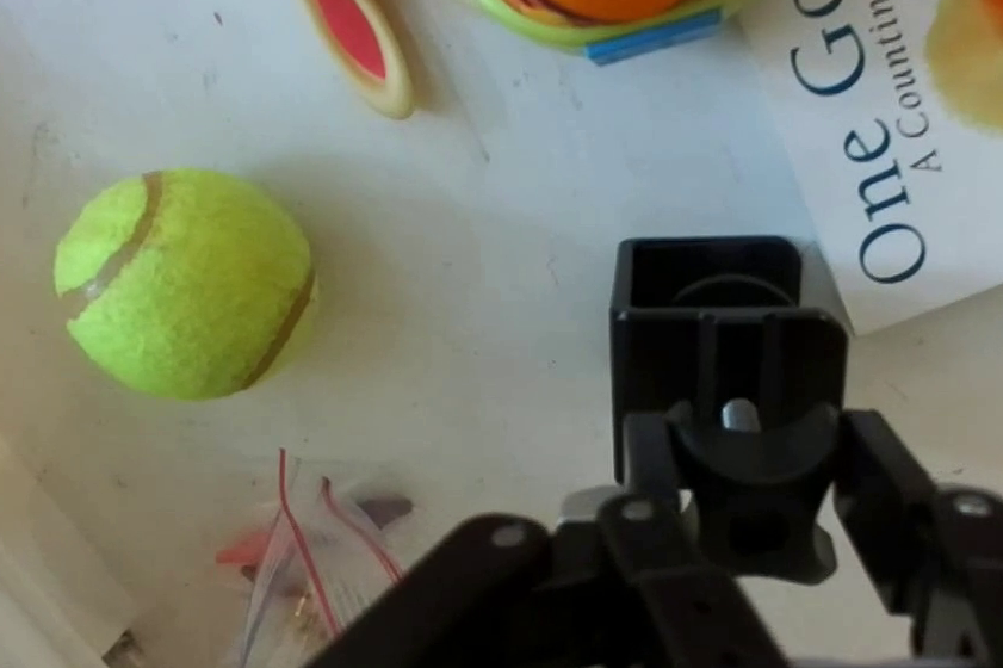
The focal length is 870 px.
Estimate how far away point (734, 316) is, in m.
0.19
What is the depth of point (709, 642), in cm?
9.1
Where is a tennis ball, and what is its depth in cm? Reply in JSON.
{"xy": [184, 270], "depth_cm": 20.8}
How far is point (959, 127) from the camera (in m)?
0.23
